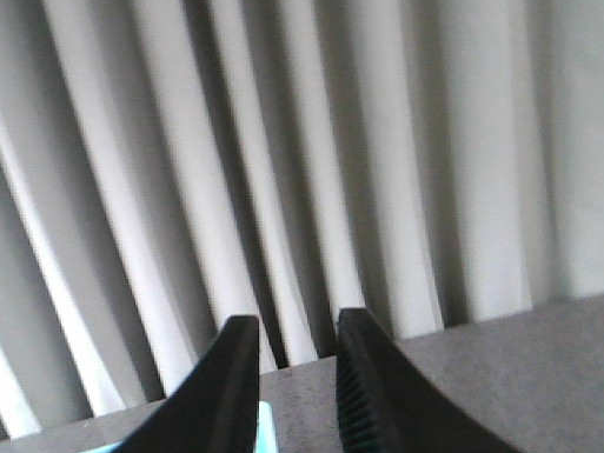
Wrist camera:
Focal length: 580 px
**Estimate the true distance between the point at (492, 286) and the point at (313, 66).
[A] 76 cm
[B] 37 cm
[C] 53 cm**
[B]

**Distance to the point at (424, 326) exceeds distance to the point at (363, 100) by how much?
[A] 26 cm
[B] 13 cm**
[B]

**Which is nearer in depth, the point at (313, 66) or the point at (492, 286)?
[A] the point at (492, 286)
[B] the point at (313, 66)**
[B]

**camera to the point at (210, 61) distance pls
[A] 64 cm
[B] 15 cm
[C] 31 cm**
[A]

